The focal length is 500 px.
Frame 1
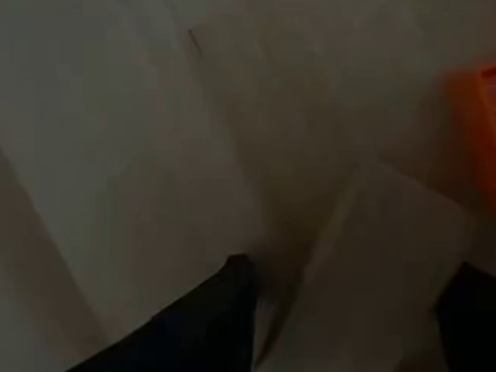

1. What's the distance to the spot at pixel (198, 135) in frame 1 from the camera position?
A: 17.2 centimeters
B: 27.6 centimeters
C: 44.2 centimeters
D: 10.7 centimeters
D
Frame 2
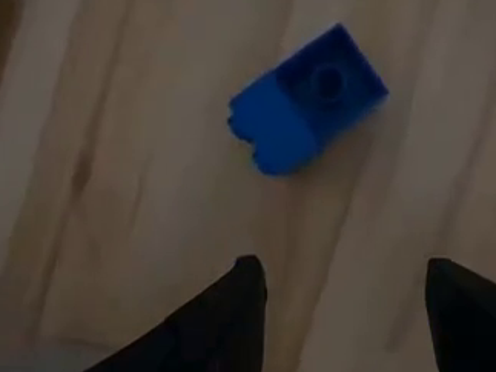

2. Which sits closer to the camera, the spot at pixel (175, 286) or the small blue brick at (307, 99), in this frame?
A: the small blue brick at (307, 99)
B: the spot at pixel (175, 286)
A
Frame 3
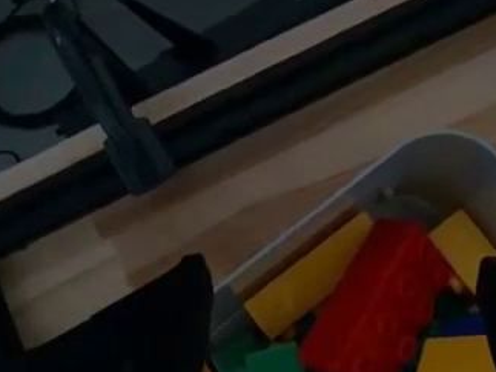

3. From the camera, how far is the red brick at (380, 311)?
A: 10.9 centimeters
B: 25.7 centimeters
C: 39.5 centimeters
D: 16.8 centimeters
D
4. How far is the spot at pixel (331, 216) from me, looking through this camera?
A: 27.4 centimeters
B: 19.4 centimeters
B
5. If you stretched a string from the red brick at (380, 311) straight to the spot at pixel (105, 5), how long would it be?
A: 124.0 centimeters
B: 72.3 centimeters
A
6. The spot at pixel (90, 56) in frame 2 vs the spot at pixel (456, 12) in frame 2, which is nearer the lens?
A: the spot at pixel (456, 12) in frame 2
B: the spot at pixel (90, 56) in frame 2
A
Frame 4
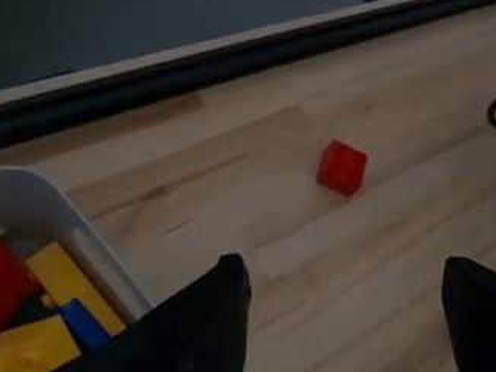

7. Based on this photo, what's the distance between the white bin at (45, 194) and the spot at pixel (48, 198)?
0.3 centimeters.
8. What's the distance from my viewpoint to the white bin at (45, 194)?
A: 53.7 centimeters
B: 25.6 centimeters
B
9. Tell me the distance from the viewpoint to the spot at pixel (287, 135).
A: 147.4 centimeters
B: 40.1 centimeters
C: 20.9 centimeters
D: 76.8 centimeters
B
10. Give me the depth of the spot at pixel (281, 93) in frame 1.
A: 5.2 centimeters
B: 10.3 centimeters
B
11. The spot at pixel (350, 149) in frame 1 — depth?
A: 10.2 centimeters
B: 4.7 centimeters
A
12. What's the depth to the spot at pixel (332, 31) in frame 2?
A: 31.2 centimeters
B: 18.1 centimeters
B
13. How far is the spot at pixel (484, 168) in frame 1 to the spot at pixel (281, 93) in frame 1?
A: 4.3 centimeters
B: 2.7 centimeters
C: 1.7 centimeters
A
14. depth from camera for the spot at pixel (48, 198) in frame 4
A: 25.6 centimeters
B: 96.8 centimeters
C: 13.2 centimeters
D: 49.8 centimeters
A
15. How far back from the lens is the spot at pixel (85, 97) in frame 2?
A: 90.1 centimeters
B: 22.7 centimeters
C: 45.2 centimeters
B
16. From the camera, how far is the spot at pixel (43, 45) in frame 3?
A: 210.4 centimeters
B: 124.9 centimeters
B
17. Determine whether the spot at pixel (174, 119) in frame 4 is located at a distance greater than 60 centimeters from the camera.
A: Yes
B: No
B
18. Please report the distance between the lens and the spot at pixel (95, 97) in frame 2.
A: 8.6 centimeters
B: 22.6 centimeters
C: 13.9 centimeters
B
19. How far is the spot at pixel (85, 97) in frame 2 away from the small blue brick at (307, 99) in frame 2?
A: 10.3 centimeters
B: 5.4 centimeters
A
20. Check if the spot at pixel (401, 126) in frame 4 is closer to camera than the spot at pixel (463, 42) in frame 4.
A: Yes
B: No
A
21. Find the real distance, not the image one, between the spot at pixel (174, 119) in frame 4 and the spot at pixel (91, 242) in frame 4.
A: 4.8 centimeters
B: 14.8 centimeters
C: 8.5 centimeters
B
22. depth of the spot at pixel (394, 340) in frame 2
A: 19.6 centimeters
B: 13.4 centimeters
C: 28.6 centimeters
A
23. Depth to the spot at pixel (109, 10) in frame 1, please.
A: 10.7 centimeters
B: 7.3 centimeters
A
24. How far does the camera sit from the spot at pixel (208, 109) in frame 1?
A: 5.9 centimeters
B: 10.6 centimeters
B
